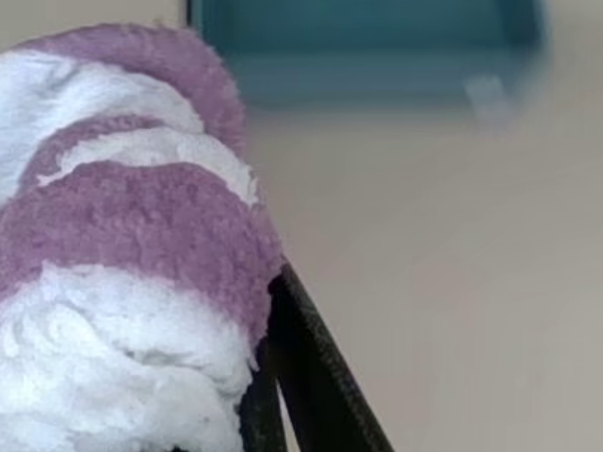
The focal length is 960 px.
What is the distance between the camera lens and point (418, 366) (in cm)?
31.7

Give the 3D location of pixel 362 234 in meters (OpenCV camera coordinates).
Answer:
(0.019, 0.004, 0.335)

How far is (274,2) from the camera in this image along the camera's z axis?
33.3cm

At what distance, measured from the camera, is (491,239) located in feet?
1.109

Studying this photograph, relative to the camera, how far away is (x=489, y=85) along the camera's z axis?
0.346 meters

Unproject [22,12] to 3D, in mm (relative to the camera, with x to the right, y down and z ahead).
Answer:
(-87, -66, 292)

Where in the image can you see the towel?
(67, 249)

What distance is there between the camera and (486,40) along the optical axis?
1.149 ft

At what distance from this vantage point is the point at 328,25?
340 mm

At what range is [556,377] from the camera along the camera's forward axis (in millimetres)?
320

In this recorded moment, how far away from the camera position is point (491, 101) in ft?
1.160
